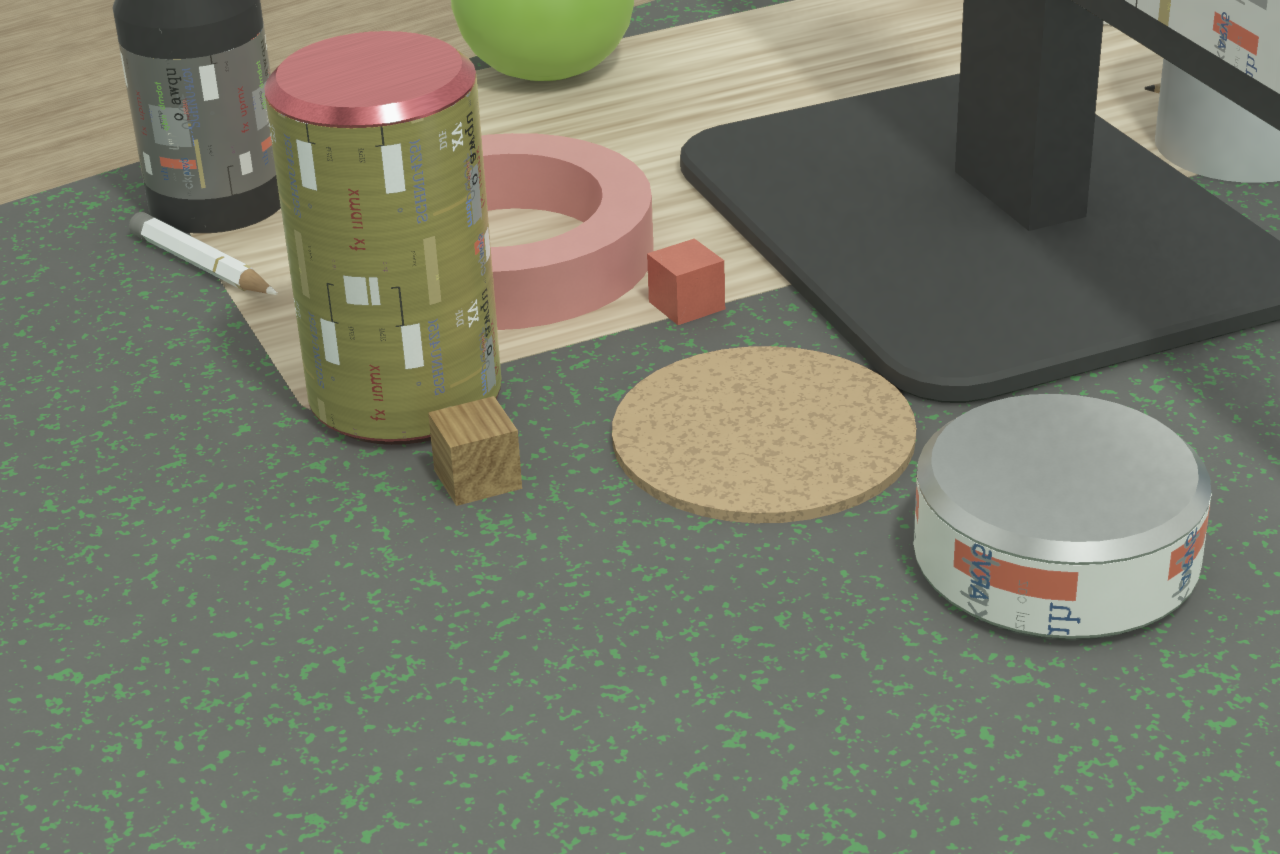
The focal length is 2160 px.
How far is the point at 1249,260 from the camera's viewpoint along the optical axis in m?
0.779

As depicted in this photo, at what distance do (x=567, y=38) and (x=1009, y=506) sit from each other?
381mm

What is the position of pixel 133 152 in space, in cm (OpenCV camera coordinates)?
(-55.7, -30.2, 237.6)

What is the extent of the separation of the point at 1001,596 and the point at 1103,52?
16.62 inches

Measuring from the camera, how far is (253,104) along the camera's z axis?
0.830m

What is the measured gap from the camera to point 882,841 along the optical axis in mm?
554

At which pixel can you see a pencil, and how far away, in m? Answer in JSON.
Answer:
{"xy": [198, 253], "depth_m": 0.816}

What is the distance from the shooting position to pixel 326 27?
2.653 meters

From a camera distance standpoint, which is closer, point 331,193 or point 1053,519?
point 1053,519

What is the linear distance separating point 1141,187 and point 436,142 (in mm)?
306

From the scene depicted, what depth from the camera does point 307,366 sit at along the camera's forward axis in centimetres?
71.5

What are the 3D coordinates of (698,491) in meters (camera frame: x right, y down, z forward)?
(0.018, 0.020, 0.681)

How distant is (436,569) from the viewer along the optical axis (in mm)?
658

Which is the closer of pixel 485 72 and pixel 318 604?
pixel 318 604

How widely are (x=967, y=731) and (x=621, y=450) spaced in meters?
0.166

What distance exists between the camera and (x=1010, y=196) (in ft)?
2.658

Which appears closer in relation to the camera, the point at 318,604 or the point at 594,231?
the point at 318,604

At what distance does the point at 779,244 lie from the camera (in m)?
0.802
